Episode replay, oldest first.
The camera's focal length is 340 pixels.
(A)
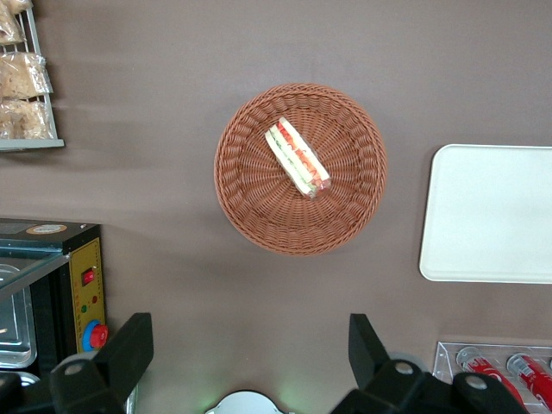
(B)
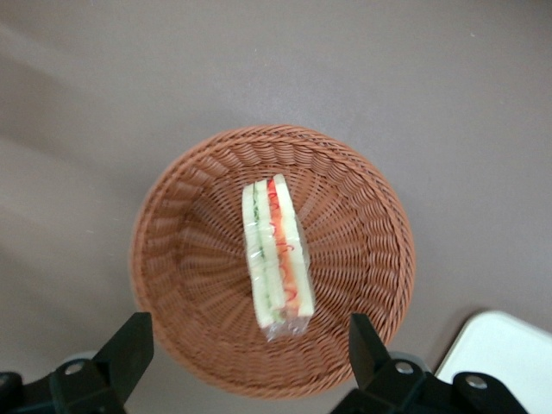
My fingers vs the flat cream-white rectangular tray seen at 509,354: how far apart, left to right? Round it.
30 cm right.
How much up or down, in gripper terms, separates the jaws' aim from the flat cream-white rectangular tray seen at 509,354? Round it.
16 cm down.
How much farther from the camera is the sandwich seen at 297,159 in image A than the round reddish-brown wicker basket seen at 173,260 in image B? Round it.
14 cm.
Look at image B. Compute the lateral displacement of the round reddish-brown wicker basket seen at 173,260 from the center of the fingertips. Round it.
11 cm left.
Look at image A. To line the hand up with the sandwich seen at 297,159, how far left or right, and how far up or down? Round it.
4 cm right; 7 cm up.
